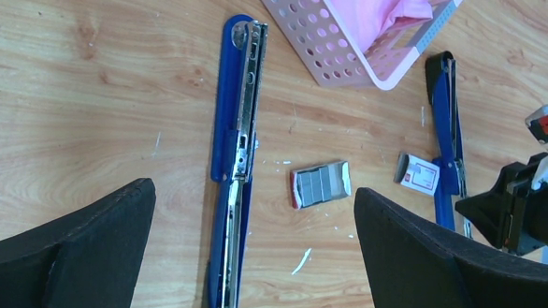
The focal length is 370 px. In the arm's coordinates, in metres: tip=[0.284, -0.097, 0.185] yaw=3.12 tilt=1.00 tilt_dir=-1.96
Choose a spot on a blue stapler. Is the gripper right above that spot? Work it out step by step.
Blue stapler: pixel (245, 36)
Where the gripper would land: (150, 173)
Error right in the picture ≈ 0.071 m
Error up in the picture ≈ 0.122 m
Picture right, in the arm's axes = (cos(yaw), sin(yaw)) = (cos(3.12), sin(3.12)) = (-1.000, 0.022)
Picture up, in the arm's axes = (-sin(yaw), cos(yaw)) = (-0.022, -1.000)
Move = error right · picture right + error up · picture up = 0.071 · (-1.000, 0.022) + 0.122 · (-0.022, -1.000) = (-0.074, -0.120) m
New position = tip + move = (0.284, -0.097) + (-0.074, -0.120) = (0.210, -0.217) m
Length of the move = √((-0.074)² + (-0.120)²) = 0.141 m
Lined up (within 0.02 m)? 0.141 ≥ 0.02, so no
